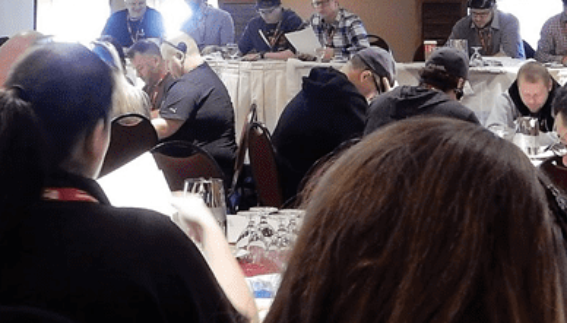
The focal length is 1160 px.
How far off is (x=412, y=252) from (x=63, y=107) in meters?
0.97

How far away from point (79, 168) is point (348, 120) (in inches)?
154

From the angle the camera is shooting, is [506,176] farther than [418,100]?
No

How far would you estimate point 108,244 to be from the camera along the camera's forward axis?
58.8 inches

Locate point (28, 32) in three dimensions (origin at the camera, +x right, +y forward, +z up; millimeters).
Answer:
(-860, 3886, 434)

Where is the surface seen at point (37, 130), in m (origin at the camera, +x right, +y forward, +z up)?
(-0.35, 1.65, 0.04)

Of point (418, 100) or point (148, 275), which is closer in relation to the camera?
point (148, 275)

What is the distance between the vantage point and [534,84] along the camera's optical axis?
21.5ft

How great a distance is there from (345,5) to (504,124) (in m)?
5.97

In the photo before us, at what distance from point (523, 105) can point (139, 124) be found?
9.43 ft

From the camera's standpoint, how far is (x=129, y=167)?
7.95ft

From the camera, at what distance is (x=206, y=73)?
6.58 meters

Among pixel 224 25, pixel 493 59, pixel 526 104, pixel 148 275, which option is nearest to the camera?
pixel 148 275

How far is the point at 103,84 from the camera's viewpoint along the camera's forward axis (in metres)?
1.81

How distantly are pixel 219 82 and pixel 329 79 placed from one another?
1.15m

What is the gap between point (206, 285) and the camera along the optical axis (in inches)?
60.4

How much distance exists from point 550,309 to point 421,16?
1127cm

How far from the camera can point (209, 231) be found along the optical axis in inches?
75.8

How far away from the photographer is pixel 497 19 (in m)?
9.44

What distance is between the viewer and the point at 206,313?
5.03 ft

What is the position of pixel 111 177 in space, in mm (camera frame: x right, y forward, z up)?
(-355, 2397, -33)

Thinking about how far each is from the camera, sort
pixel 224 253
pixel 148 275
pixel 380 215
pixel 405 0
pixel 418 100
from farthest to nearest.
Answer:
pixel 405 0 > pixel 418 100 > pixel 224 253 > pixel 148 275 > pixel 380 215

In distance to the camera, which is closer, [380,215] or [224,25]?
[380,215]
